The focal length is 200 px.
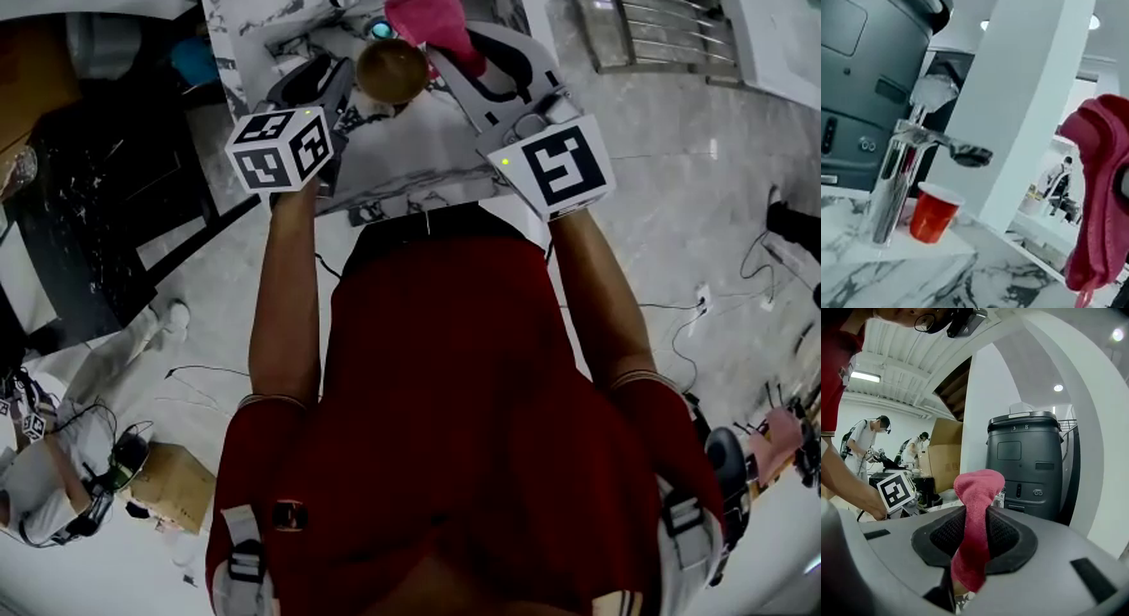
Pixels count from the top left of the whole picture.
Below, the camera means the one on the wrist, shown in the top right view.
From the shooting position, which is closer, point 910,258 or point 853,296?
point 853,296

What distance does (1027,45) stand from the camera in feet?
1.840

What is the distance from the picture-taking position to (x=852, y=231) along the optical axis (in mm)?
202

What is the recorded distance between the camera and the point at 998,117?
554 mm

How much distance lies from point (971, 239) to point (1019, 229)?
58.4cm

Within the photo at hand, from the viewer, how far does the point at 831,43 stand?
359 mm

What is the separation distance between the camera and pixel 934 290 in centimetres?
27.2

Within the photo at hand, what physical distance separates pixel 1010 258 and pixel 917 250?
0.161 metres

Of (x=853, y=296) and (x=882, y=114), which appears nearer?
(x=853, y=296)

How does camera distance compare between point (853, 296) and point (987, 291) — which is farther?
point (987, 291)

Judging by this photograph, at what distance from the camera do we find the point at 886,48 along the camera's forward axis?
1.600 feet

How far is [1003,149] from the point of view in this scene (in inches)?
20.48

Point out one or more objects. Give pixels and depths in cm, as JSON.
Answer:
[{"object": "tall dark grey bin", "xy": [824, 55], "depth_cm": 35.3}, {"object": "red cup", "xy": [934, 211], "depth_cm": 26.4}, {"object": "chrome tap", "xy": [890, 182], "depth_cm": 20.3}]

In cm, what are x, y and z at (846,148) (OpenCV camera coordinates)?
(-31.2, -3.2, 44.8)

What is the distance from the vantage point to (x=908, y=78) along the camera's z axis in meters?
0.584

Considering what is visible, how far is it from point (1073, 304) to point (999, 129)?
411 mm

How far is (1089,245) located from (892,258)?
19.6 cm

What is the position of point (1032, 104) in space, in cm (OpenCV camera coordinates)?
(13.9, -12.1, 51.9)
